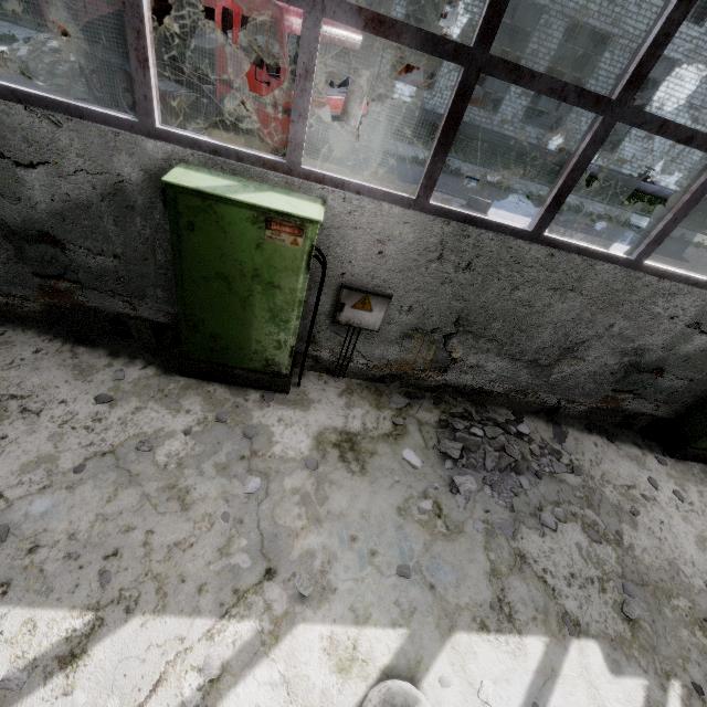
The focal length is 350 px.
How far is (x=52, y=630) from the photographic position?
268 centimetres

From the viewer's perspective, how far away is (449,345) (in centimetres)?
486

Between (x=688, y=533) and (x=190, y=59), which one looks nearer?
(x=688, y=533)

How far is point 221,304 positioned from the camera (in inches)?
151

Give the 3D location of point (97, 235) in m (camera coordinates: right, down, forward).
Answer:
(-2.74, -1.26, 3.79)

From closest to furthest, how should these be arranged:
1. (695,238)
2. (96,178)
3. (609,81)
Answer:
(96,178) → (695,238) → (609,81)

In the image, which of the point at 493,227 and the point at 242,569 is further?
the point at 493,227

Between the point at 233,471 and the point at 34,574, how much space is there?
5.60 feet

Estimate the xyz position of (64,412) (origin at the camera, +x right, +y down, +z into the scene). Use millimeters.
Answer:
(-3163, 647, 3871)

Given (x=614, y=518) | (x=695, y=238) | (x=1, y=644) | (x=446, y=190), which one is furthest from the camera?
(x=695, y=238)

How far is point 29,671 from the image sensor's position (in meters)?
2.51

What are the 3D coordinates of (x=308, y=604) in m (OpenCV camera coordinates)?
(-0.41, 2.28, 3.21)

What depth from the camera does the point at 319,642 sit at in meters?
3.04

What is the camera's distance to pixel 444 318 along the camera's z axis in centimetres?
454

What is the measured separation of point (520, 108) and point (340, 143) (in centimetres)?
2126

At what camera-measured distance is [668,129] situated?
3.13 m

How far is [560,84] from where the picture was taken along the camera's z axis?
9.55ft

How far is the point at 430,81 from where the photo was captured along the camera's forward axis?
24078 millimetres

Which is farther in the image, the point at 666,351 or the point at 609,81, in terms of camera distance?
the point at 609,81

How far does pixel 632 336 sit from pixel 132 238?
6.27m

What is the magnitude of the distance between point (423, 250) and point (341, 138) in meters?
5.61

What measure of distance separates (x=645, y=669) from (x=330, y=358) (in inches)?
186

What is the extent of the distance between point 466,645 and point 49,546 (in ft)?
12.6
